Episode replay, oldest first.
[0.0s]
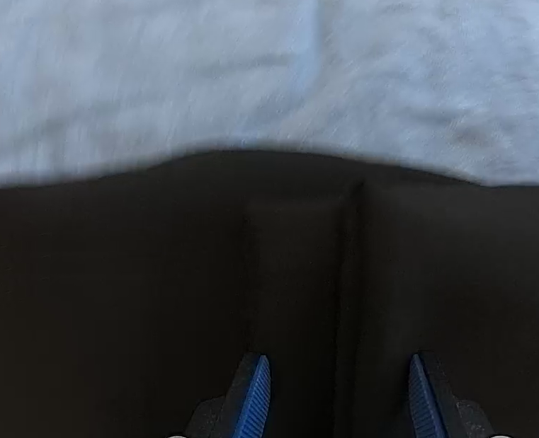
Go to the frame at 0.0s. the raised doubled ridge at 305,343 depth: 5 in
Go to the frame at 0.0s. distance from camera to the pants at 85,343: 5 in
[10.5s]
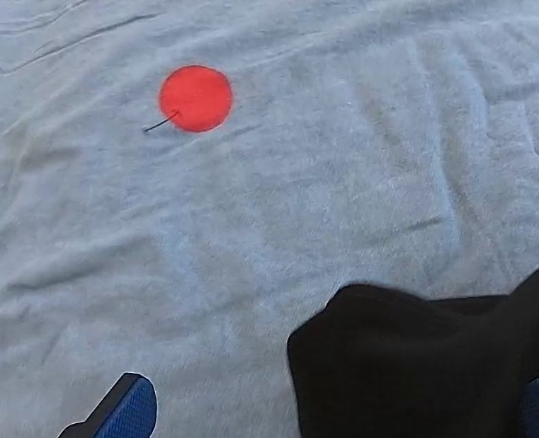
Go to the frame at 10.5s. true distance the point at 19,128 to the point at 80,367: 7 in
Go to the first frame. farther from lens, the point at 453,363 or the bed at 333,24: the bed at 333,24
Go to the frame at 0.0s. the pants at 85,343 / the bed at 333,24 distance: 7 in
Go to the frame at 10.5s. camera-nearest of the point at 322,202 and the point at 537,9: the point at 322,202
